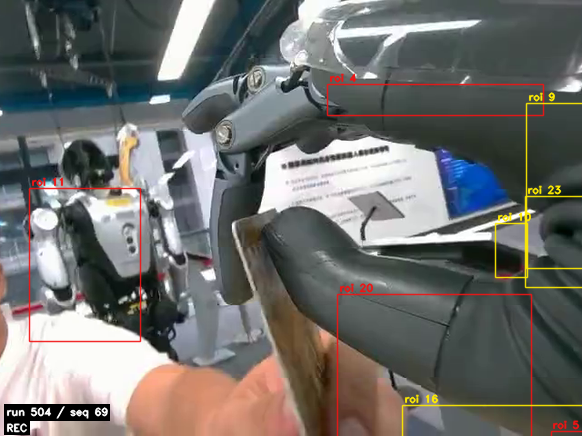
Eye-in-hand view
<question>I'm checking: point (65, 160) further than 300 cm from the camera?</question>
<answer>no</answer>
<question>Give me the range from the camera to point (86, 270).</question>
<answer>131 cm</answer>
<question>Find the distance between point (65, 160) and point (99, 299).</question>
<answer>51 cm</answer>
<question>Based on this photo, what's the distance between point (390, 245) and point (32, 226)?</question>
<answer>106 cm</answer>
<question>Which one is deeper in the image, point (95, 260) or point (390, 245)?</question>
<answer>point (95, 260)</answer>
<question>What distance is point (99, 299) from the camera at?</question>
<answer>133 cm</answer>
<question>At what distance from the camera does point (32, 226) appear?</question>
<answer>116 cm</answer>
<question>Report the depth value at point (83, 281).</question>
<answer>131 cm</answer>
